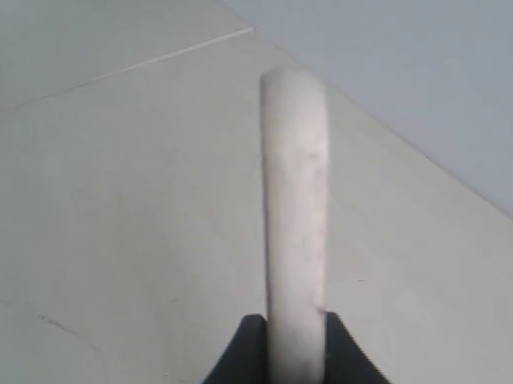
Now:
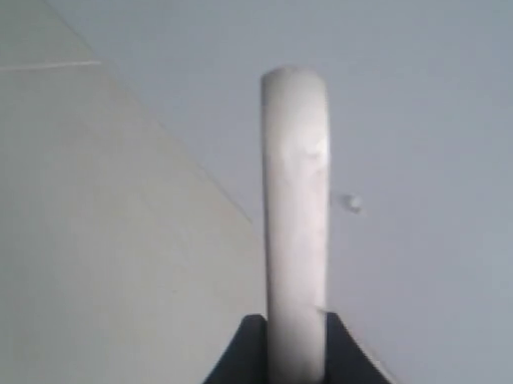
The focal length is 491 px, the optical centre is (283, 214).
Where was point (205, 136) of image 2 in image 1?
[375, 69]
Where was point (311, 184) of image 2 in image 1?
moved
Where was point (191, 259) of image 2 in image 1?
[377, 229]
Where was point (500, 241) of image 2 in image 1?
out of view
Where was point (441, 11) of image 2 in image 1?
out of view
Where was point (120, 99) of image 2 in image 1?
[277, 57]
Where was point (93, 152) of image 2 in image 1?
[252, 120]
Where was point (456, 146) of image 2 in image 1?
out of view
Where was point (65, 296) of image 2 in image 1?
[232, 290]
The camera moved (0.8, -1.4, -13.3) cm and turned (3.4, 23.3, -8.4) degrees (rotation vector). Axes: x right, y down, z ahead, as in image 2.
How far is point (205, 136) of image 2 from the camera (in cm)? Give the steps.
Same point in image 1: (375, 69)
Lens distortion: small
Without the rotation = (375, 69) rotated by (-3.4, -23.3, 8.4) degrees = (191, 101)
Parallax in y = 101 − 136 = -35 px
Pixels from centre = 101 − 214 = -113 px
Depth = (focal length × move down − pixels from centre × move ahead) ÷ parallax = (491 × (-1.4) − (-113) × (-13.3)) ÷ (-35) = (-687.4 − 1502.9) ÷ (-35) = -2190.3 ÷ (-35) = 62.6 cm
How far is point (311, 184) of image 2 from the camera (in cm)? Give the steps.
Same point in image 1: it moved, so can't triangulate
Depth ≈ 8.2 cm
